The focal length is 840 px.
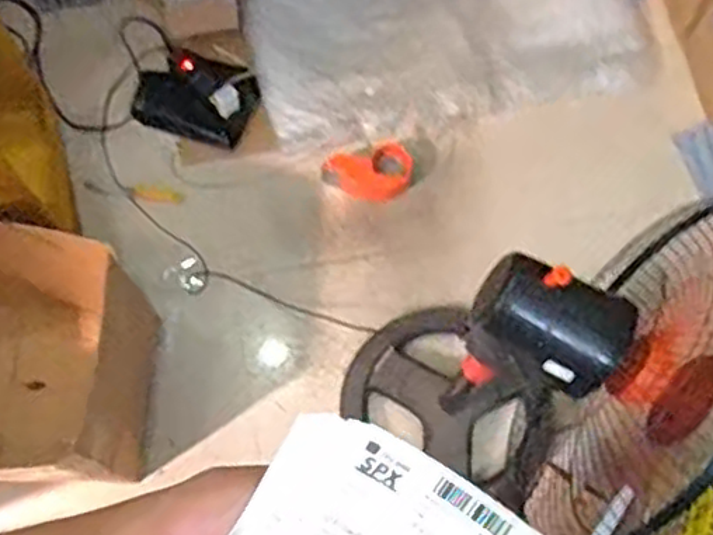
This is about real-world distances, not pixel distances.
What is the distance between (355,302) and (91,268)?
508 mm

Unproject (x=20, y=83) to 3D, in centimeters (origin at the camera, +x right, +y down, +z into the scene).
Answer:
(-64.8, -34.8, 164.4)

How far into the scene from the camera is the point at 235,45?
6.006 ft

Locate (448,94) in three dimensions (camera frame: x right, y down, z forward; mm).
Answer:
(197, -367, 1871)

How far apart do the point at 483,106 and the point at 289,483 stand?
1.688 metres

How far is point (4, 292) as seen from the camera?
1436 mm

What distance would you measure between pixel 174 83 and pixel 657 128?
1025 mm

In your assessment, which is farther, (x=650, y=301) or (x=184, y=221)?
(x=184, y=221)

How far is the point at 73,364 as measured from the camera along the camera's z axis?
5.054ft

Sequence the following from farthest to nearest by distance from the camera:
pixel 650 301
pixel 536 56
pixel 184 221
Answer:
pixel 536 56 → pixel 184 221 → pixel 650 301

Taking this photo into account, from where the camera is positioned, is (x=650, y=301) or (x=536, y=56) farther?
(x=536, y=56)

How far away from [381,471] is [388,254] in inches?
56.09

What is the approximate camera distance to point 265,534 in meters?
0.286

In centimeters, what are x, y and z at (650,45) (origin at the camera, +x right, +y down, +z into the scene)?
(62.8, -46.7, 187.3)

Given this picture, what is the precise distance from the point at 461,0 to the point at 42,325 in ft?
3.583

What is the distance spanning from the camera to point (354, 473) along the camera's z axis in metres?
0.282

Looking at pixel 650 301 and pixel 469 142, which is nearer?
pixel 650 301

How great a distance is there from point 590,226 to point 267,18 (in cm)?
81.3

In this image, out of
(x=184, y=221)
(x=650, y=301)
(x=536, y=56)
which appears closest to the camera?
(x=650, y=301)

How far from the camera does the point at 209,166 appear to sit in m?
1.762

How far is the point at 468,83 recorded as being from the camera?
1.885 meters

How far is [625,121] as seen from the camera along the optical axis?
185.6cm

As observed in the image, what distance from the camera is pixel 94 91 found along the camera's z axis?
5.931ft
